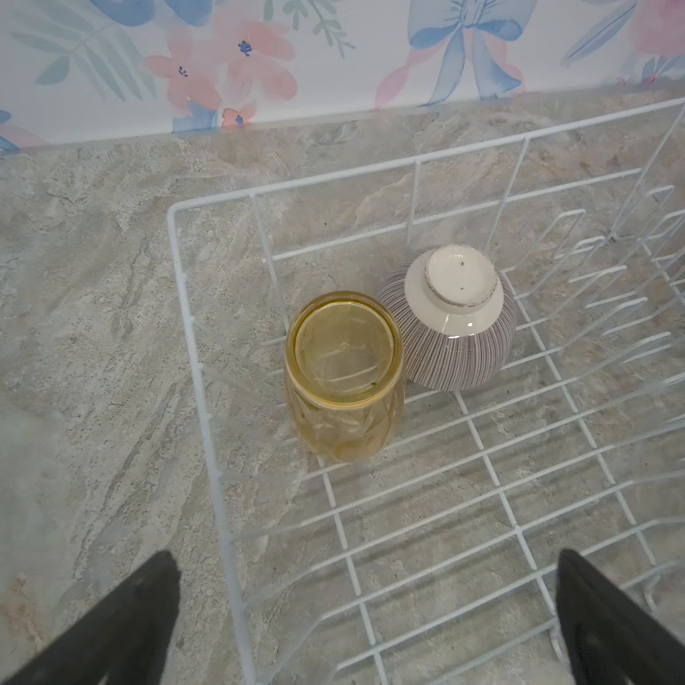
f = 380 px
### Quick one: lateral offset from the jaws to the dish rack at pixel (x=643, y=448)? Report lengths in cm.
22 cm right

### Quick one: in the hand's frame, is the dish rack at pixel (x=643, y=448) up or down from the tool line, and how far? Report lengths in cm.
11 cm down

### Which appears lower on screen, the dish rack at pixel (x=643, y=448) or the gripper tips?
the gripper tips

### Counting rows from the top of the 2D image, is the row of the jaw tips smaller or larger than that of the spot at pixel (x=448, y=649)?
smaller

